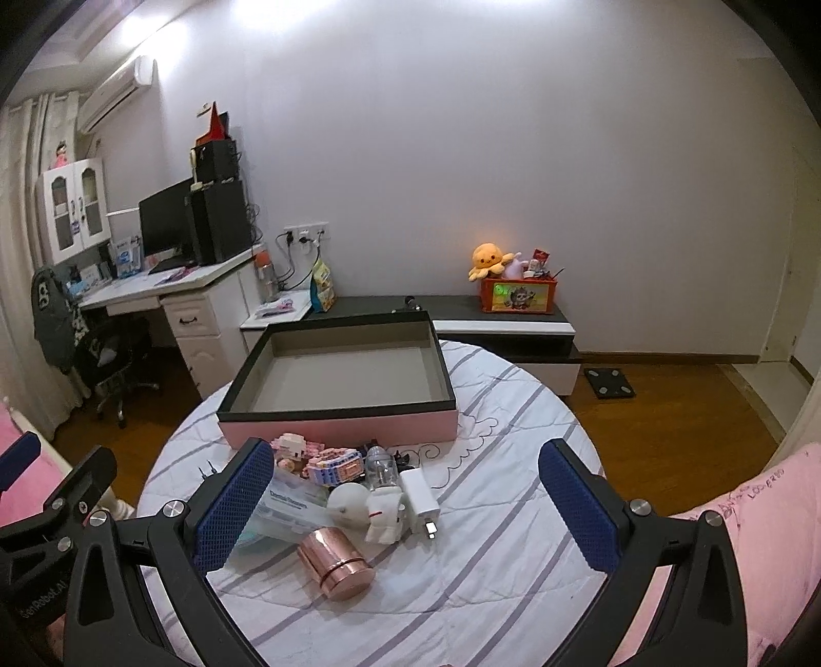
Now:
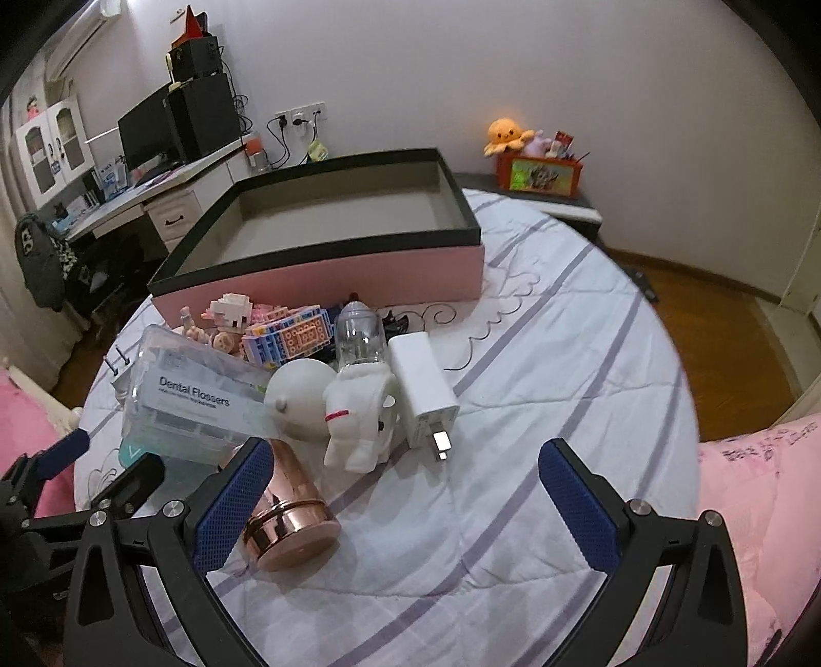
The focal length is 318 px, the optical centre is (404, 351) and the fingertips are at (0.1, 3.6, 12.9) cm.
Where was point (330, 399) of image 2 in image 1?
[370, 506]
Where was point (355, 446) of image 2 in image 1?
[384, 530]
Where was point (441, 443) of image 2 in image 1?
[430, 529]
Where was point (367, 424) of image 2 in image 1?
[390, 518]
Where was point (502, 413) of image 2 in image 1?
[466, 512]
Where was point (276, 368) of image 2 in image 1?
[333, 487]
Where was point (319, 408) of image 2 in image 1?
[365, 511]
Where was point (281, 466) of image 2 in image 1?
[339, 541]
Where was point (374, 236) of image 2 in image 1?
[387, 405]
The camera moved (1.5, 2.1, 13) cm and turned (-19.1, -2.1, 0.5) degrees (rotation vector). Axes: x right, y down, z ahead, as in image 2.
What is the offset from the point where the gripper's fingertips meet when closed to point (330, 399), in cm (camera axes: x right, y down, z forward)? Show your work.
Same point in image 1: (370, 506)
Lens distortion: small
With the camera's turn undone = (370, 506) rotated by (19.1, 2.1, -0.5) degrees = (385, 389)
Disparity in x = 385 - 330 = 55 px
Pixels from centre = 385 - 404 = -19 px
Depth = (focal length × move right - pixels from centre × move ahead) / disparity = (318 × 1.5 - (-19) × 13) / 55 = (477 - (-247)) / 55 = 724 / 55 = 13.2 cm
Right of the camera = (x - centre x) × depth / focal length = (330 - 404) × 13.2 / 318 = -3.1 cm
Down from the camera = (y - centre y) × depth / focal length = (399 - 351) × 13.2 / 318 = 2.0 cm
From the fingertips = (right, down, depth) - fingertips = (-3.1, 2.0, 13.2) - (0.1, 3.6, 12.9) = (-3.2, -1.6, 0.3) cm
If I closed now, would that point be between the fingertips? maybe
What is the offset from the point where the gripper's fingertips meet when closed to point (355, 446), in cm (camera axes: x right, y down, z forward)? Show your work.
Same point in image 1: (384, 530)
Lens distortion: large, but it mostly cancels out here
With the camera's turn undone = (384, 530) rotated by (19.1, 2.1, -0.5) degrees = (398, 409)
Disparity in x = 398 - 355 = 43 px
Pixels from centre = 398 - 404 = -6 px
Depth = (focal length × move right - pixels from centre × move ahead) / disparity = (318 × 1.5 - (-6) × 13) / 43 = (477 - (-78)) / 43 = 555 / 43 = 12.9 cm
Right of the camera ≈ -2.1 cm
Down from the camera ≈ 4.0 cm
From the fingertips = (right, down, depth) - fingertips = (-2.1, 4.0, 12.9) - (0.1, 3.6, 12.9) = (-2.2, 0.4, 0.0) cm
If I closed now, would that point be between the fingertips? maybe
